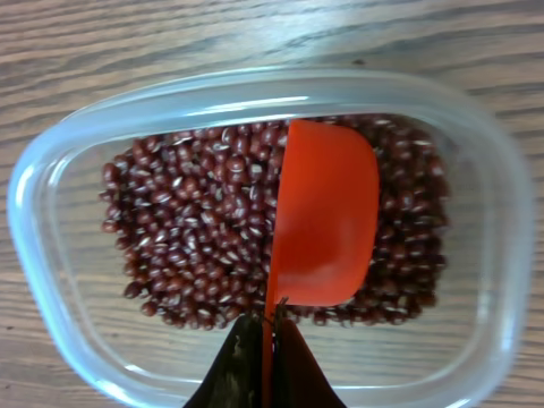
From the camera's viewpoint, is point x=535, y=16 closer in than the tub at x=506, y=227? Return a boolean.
True
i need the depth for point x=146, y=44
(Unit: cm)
16.6 cm.
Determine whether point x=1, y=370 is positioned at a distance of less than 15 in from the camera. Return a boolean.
True
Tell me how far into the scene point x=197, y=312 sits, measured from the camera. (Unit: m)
0.167 m.
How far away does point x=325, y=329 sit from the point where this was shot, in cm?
20.4 cm.
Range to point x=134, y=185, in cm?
15.3 cm.
